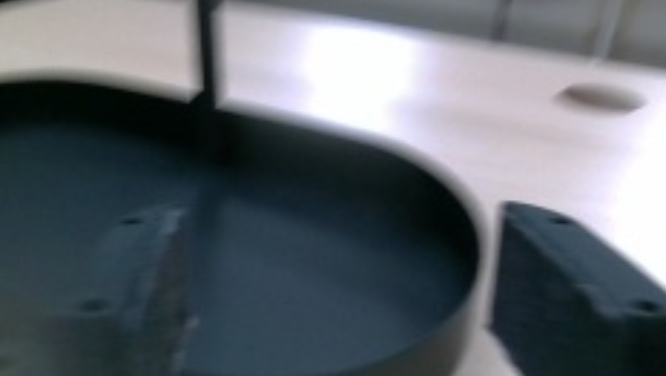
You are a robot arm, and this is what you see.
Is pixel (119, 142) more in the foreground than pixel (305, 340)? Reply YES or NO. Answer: NO
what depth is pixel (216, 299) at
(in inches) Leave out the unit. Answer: 8.8
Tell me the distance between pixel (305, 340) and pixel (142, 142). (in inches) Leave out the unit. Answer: 6.9
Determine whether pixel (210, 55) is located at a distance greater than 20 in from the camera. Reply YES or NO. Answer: NO
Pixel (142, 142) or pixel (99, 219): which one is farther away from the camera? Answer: pixel (142, 142)
